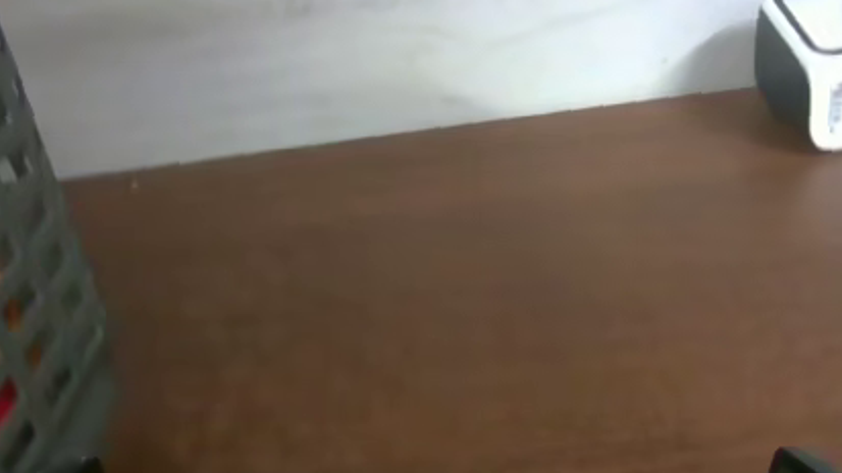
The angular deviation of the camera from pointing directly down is 59 degrees.
